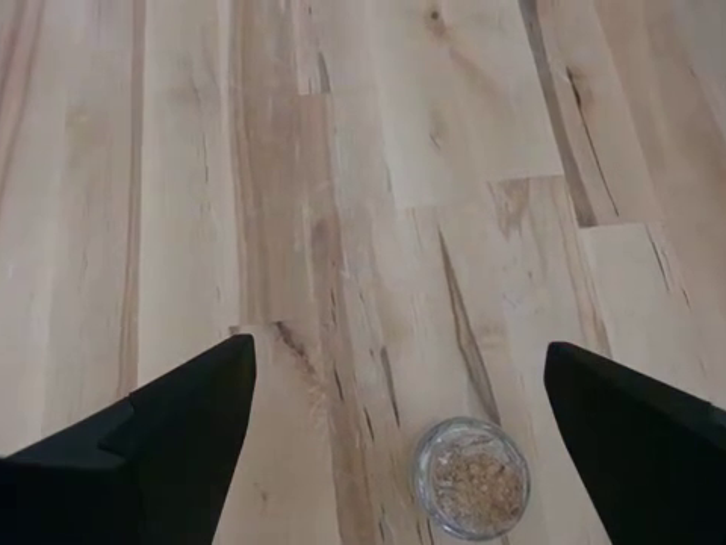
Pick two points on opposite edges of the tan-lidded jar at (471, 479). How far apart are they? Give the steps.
Actual size: about 3.9 cm
Edge pixels: (413, 479), (530, 479)
Size in pixels = 530 - 413 = 117 px
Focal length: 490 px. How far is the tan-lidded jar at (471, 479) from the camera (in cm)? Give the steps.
Distance from the camera = focal length * actual size / size in pixels = 490 * 3.9 / 117 = 16.3 cm
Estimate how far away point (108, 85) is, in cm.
28.0
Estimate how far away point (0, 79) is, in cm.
28.3
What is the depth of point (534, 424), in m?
0.220
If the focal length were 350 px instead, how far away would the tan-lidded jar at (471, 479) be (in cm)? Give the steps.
Distance from the camera = focal length * actual size / size in pixels = 350 * 3.9 / 117 = 11.7 cm
